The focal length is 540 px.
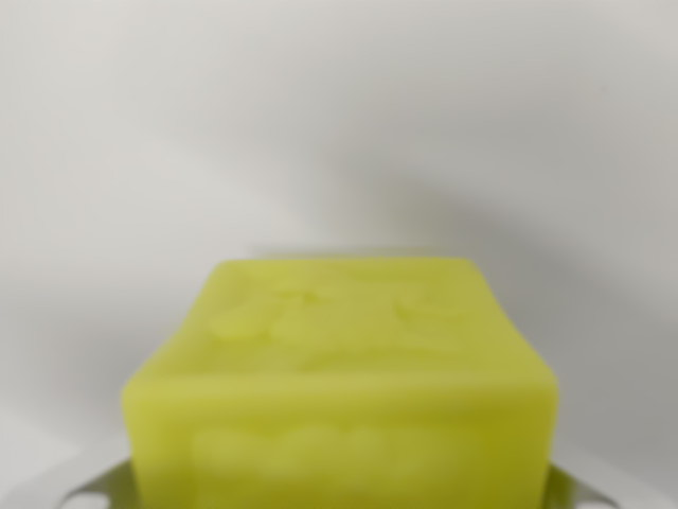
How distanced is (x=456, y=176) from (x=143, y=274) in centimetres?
8.0

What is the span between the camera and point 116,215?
0.13 metres

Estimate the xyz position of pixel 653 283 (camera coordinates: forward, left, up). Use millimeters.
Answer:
(134, -76, -7)

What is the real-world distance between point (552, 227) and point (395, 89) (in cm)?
5.0

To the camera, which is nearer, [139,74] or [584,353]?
[139,74]

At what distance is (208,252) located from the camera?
0.433ft

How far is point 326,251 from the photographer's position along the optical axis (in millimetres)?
132

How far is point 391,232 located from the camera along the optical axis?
0.13 m

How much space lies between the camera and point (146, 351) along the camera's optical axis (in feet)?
0.46

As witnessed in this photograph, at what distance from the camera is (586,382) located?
14.2 cm

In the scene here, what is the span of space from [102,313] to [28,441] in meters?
0.05

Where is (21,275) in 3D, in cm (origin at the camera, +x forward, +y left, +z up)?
(13.3, 8.0, -0.5)

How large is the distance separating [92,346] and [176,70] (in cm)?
7.3

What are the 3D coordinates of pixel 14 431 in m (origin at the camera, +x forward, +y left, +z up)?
(0.147, 0.091, -0.048)

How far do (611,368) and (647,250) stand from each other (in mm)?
32

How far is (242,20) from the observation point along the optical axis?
116 mm

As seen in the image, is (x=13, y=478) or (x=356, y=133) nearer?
(x=356, y=133)

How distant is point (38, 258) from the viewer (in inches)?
5.20

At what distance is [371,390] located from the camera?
7.3cm

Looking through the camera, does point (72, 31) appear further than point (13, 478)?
No

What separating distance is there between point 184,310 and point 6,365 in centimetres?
5.0
